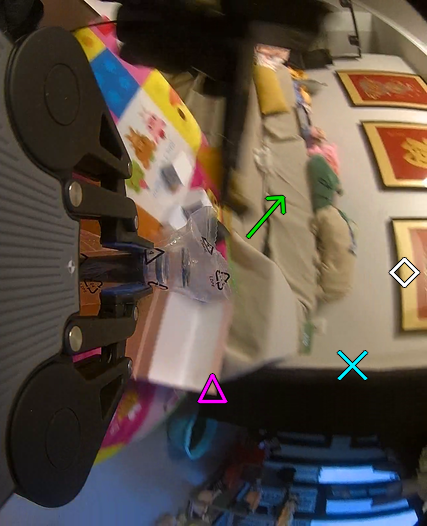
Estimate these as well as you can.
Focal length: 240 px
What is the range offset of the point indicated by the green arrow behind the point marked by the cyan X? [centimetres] about 59.8 centimetres
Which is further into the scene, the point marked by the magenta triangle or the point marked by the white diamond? the point marked by the white diamond
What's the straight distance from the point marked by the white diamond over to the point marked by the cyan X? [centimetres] about 79.3 centimetres
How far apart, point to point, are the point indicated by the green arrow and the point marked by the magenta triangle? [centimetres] about 116.6 centimetres
